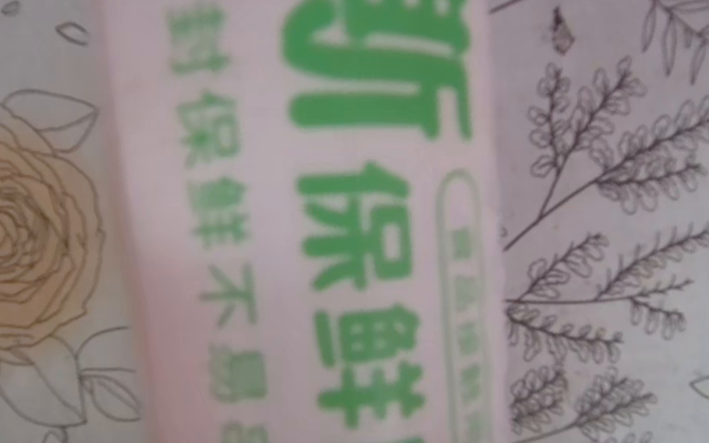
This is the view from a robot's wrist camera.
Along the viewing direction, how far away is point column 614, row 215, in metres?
Looks like 0.097 m.
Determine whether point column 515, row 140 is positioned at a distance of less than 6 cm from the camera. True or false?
false
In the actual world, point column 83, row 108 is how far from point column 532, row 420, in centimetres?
They're about 9.6 cm apart.
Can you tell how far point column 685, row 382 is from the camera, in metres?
Approximately 0.098 m.
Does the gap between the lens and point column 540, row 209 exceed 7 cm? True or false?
true
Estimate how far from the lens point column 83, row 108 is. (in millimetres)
91 mm from the camera.
